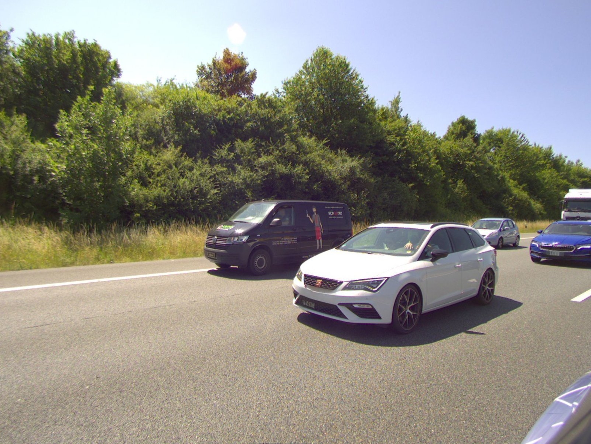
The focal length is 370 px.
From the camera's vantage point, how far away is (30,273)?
890cm

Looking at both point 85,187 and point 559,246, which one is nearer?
point 559,246

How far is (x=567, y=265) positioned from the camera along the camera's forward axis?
1221 cm

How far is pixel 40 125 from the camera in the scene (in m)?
17.4

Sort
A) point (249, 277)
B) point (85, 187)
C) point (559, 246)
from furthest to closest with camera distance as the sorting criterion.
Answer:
point (85, 187), point (559, 246), point (249, 277)

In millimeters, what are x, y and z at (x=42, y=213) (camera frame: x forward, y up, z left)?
(15050, 345, 10823)

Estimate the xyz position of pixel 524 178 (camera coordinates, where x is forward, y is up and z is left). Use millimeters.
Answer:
(56729, 6191, -33965)

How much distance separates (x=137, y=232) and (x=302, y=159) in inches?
451

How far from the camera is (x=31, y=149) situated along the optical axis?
1564cm

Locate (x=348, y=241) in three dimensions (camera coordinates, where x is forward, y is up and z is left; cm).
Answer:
(639, -32, -91)

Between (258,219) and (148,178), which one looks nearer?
(258,219)

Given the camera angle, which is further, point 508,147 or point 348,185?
point 508,147

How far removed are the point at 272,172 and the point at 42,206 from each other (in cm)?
1157

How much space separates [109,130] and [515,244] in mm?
21393

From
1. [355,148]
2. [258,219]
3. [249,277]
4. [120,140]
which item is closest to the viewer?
[249,277]

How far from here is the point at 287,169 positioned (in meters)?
21.8

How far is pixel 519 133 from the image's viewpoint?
59327mm

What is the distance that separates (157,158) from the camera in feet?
60.5

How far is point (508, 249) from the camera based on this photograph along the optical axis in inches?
706

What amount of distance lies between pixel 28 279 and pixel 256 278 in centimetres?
522

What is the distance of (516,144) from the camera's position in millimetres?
58793

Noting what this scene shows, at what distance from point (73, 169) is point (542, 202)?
190ft

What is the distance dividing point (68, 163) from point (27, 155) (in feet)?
9.37
